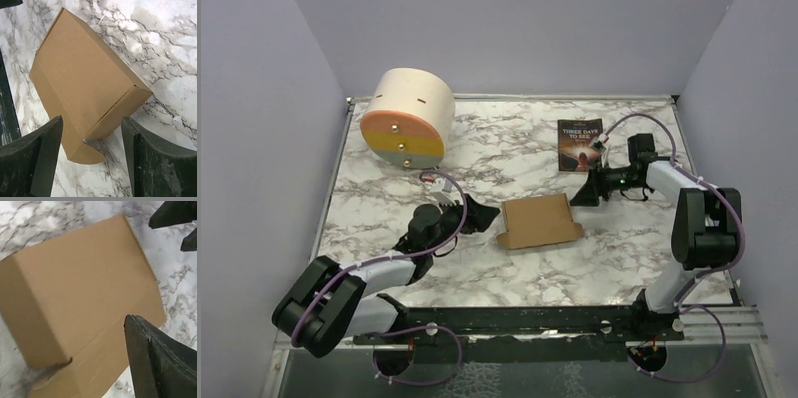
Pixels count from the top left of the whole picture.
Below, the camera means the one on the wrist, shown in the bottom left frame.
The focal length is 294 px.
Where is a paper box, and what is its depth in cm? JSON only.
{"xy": [80, 304], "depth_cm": 24.5}
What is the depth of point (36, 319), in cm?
22.2
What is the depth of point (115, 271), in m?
0.295
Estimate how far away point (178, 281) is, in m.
0.513
